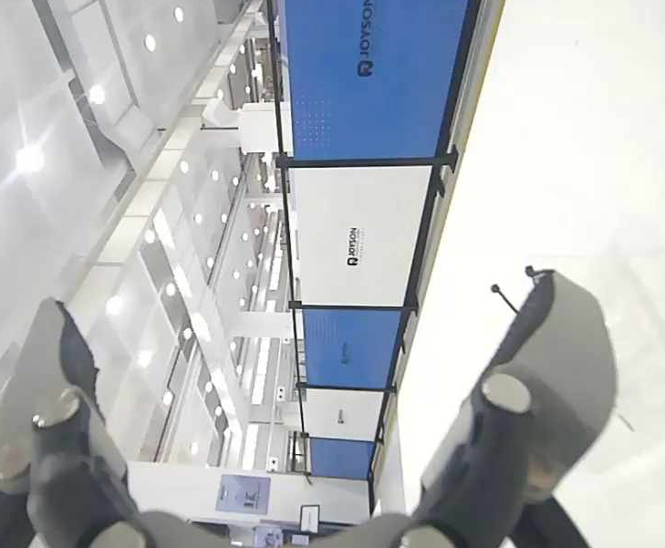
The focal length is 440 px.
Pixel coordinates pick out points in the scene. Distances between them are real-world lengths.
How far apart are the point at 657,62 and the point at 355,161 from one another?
8.068 ft

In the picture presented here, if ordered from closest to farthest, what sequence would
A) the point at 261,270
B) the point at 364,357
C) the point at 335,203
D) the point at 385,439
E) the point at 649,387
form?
1. the point at 649,387
2. the point at 335,203
3. the point at 364,357
4. the point at 385,439
5. the point at 261,270

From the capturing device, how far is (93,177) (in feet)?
16.163

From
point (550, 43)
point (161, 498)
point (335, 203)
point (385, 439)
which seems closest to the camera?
point (550, 43)

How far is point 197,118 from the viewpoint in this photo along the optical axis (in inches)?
256.93

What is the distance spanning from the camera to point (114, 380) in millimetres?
5310

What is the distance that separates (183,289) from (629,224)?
6.515 meters

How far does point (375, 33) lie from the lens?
213.0 cm

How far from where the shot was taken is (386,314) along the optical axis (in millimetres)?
3541

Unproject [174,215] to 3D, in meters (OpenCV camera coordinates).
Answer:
(-2.353, -0.893, 5.933)

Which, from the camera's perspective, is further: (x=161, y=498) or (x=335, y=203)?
(x=161, y=498)

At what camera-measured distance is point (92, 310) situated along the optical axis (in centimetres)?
453.1

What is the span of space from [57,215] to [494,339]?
210.78 inches

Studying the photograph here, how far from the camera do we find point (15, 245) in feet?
13.066

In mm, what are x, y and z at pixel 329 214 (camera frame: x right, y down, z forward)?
(-21, -413, 2852)

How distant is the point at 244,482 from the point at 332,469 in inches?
50.98

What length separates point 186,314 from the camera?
6580mm

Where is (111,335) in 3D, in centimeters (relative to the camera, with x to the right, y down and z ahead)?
(-297.3, 81.4, 521.4)

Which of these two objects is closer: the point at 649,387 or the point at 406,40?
the point at 649,387

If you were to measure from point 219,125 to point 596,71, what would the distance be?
717.4cm

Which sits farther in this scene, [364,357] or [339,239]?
[364,357]

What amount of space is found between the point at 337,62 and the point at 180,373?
577.9 centimetres

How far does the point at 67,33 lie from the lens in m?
4.223
